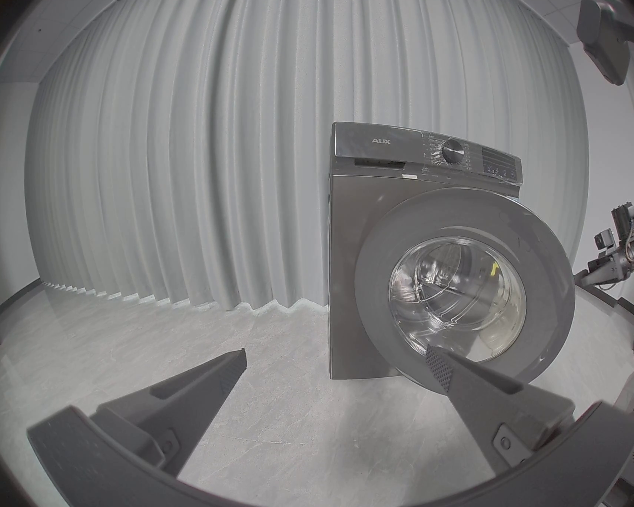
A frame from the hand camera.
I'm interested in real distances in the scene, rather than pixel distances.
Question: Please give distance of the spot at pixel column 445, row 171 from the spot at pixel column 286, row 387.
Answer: 33.8 in

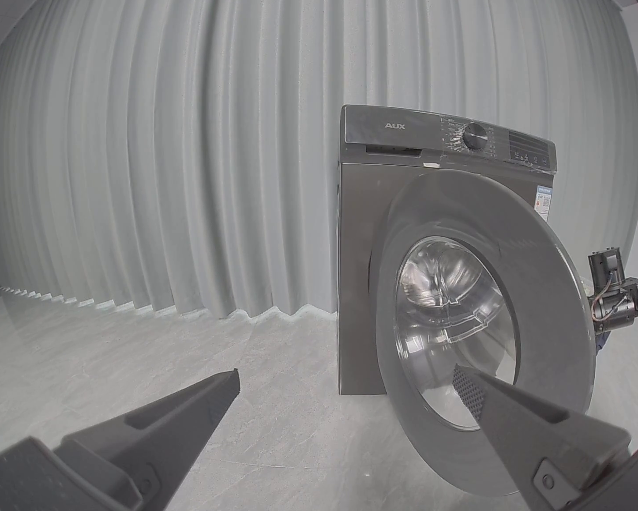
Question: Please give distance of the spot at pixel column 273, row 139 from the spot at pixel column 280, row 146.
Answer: 1.8 in

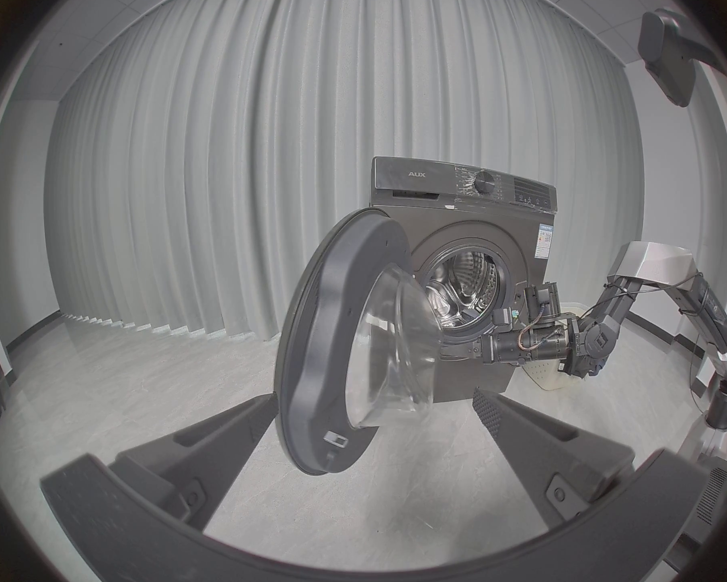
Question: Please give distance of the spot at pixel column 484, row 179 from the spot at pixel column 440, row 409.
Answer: 31.3 in

